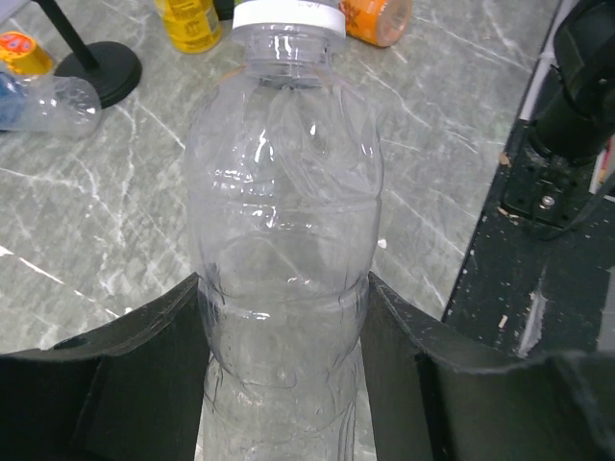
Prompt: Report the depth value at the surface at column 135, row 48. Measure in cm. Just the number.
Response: 50.3

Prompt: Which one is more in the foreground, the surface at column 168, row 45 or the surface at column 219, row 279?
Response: surface at column 219, row 279

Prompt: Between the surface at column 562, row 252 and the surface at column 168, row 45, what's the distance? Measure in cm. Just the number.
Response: 52.1

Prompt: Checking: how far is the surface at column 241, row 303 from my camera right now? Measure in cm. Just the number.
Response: 9.7

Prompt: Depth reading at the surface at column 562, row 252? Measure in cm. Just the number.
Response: 33.5

